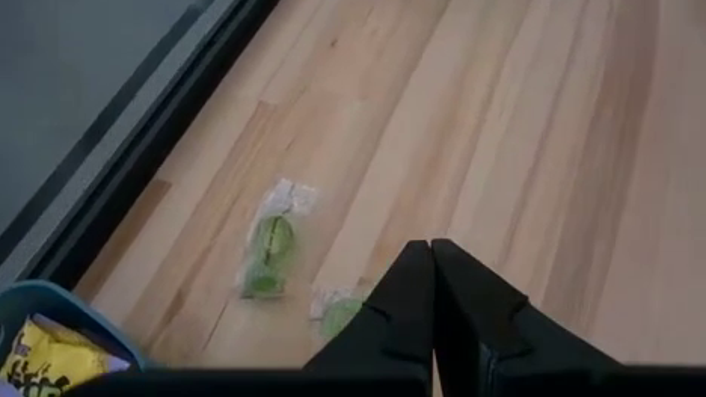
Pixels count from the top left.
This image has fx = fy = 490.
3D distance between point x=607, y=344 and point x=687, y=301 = 5 centimetres.
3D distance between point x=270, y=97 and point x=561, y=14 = 21 centimetres.
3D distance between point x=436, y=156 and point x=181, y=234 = 16 centimetres.
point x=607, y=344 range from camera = 22 centimetres.
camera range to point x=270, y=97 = 34 centimetres.
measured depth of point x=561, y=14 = 33 centimetres.
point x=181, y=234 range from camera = 30 centimetres.
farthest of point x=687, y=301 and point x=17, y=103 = Point x=17, y=103.
